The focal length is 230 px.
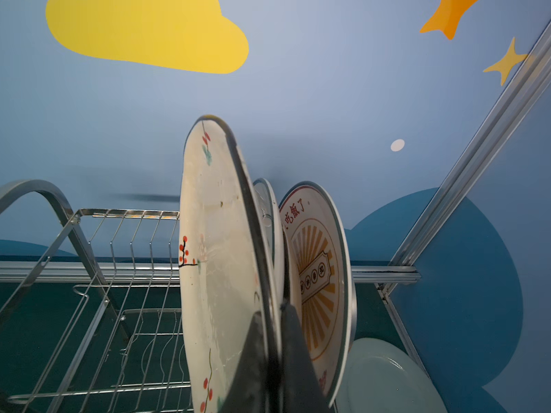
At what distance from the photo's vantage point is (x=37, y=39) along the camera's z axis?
282mm

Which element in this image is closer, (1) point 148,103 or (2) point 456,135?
(1) point 148,103

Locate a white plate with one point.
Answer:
(269, 221)

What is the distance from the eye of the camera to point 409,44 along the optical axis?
1.157ft

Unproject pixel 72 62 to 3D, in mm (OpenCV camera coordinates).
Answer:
(-289, -190, 303)

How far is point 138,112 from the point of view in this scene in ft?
1.17

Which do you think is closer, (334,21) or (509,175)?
(334,21)

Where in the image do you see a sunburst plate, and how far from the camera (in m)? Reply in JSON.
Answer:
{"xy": [323, 272], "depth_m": 0.210}

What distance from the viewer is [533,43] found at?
0.38 metres

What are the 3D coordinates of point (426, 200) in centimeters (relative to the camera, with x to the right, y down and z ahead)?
(35.7, -1.5, 57.2)

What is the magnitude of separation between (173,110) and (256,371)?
1.268 feet

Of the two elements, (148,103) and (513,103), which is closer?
(148,103)

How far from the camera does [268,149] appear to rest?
43.1cm

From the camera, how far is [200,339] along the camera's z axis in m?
0.21

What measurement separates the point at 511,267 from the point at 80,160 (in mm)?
797

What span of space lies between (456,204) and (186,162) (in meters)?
0.59

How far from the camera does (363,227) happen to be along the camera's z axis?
601 millimetres

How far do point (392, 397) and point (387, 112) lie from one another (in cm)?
53.3

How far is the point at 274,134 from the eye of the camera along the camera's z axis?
0.41m
